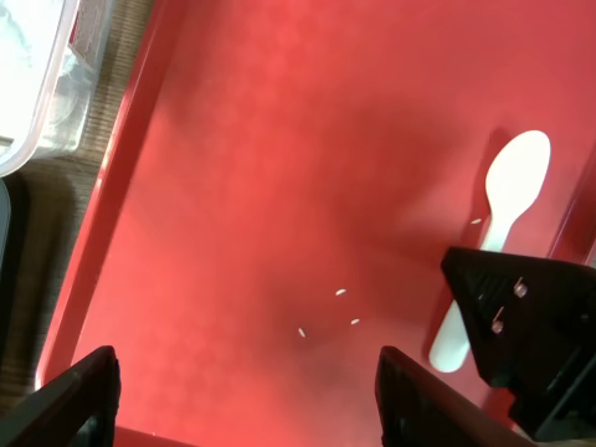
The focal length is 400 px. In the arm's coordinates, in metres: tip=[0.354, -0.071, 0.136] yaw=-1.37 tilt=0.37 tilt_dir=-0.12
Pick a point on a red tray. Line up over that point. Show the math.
Red tray: pixel (320, 116)
Spot straight below the gripper: (219, 256)
Offset right in the image: about 0.059 m
Offset up in the image: about 0.083 m
Image right, in the arm's axes = (cos(yaw), sin(yaw)) = (cos(-1.37), sin(-1.37)) = (0.199, -0.980)
Image up, in the arm's axes = (-sin(yaw), cos(yaw)) = (0.980, 0.199)
Move = offset right * image right + offset up * image up = 0.059 * (0.199, -0.980) + 0.083 * (0.980, 0.199) = (0.093, -0.041) m
Target = tip + move = (0.354, -0.071) + (0.093, -0.041) = (0.447, -0.112) m
Distance to move = sqrt(0.093^2 + (-0.041)^2) = 0.102 m
Lined up to begin with (within 0.02 m)? 0.102 >= 0.02, so no
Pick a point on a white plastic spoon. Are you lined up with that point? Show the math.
White plastic spoon: pixel (517, 171)
Spot straight below the gripper: (219, 256)
Offset right in the image: about 0.182 m
Offset up in the image: about 0.053 m
Image right, in the arm's axes = (cos(yaw), sin(yaw)) = (cos(-1.37), sin(-1.37)) = (0.199, -0.980)
Image up, in the arm's axes = (-sin(yaw), cos(yaw)) = (0.980, 0.199)
Move = offset right * image right + offset up * image up = 0.182 * (0.199, -0.980) + 0.053 * (0.980, 0.199) = (0.088, -0.168) m
Target = tip + move = (0.354, -0.071) + (0.088, -0.168) = (0.442, -0.239) m
Distance to move = sqrt(0.088^2 + (-0.168)^2) = 0.190 m
Lined up (within 0.02 m)? 0.190 >= 0.02, so no
